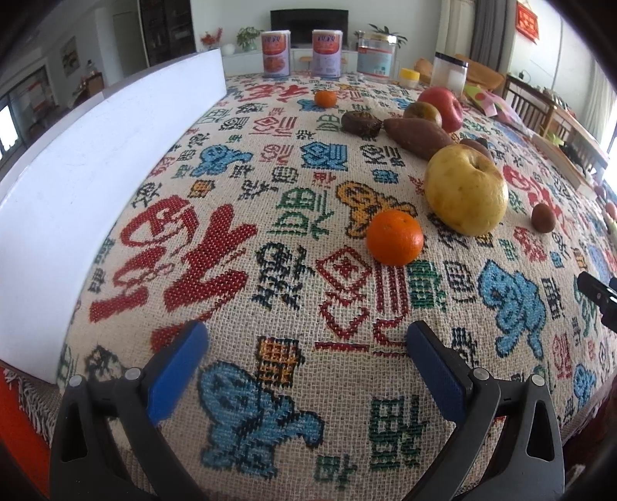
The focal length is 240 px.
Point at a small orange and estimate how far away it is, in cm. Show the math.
Location: (395, 237)
Edges: (395, 209), (395, 266)
Size in the image = 266 − 209 = 57 px
Actual size ≈ 3.1 cm
Depth = focal length × actual size / size in the image = 240 × 3.1 / 57 = 13.1 cm
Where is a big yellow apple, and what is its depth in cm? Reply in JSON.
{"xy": [466, 188], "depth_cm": 11.9}
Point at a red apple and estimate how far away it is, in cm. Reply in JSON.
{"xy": [438, 96], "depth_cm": 21.0}
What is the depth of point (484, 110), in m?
0.34
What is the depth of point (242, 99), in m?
0.32
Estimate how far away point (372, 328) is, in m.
0.11
